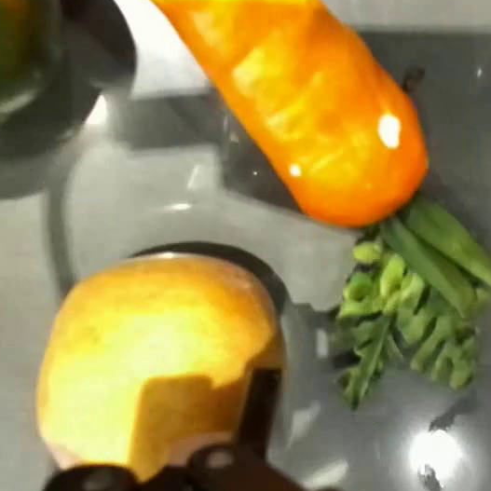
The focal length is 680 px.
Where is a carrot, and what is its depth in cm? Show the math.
Location: (320, 104)
Endpoints: (240, 121), (358, 36)
Span in the image = √((358 - 240)² + (121 - 36)²) = 145 px
Actual span ≈ 3.5 cm
Depth = focal length · actual span / span in the image = 680 · 3.5 / 145 = 16.4 cm
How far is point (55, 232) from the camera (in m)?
0.21
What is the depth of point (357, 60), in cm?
16.3
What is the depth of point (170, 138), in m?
0.20
